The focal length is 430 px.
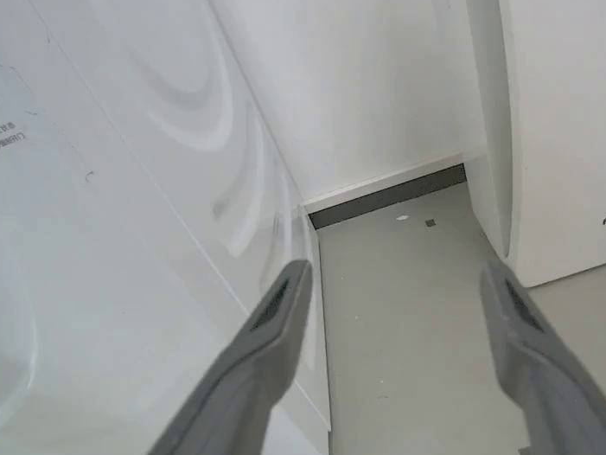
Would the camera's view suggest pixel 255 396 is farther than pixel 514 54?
No

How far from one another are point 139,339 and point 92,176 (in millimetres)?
134

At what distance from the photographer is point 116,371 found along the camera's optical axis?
357mm

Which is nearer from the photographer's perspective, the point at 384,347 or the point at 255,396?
the point at 255,396

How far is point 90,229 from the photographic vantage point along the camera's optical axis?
28.2 centimetres

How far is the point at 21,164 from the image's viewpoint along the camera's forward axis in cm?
25.8

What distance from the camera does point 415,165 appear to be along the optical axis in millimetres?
824

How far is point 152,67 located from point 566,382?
0.400 meters

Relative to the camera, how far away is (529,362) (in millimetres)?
74

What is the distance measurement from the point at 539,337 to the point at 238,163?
0.482 metres

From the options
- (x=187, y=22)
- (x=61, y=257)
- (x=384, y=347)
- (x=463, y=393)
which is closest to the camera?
(x=61, y=257)

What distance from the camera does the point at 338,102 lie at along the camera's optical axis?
76.3 centimetres

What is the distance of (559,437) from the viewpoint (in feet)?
0.200

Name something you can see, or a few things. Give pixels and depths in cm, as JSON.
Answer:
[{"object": "washing machine", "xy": [97, 201], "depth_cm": 27.2}]

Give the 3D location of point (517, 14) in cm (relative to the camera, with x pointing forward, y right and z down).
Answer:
(34.2, 18.1, -18.3)

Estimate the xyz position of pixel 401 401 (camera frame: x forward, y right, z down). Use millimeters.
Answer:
(525, 125, 225)

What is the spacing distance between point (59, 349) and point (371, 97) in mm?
600

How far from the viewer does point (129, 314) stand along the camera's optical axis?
32.3cm
